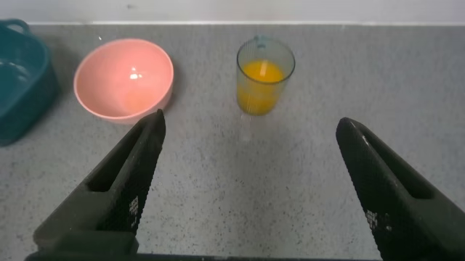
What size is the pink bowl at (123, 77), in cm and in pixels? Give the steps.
True size ≈ 14.3 cm
Opposite edges: (74, 81), (171, 81)
Size in the image = 171 - 74 = 97 px
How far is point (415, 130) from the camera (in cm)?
41.8
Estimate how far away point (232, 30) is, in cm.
50.1
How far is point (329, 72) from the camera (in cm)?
46.3
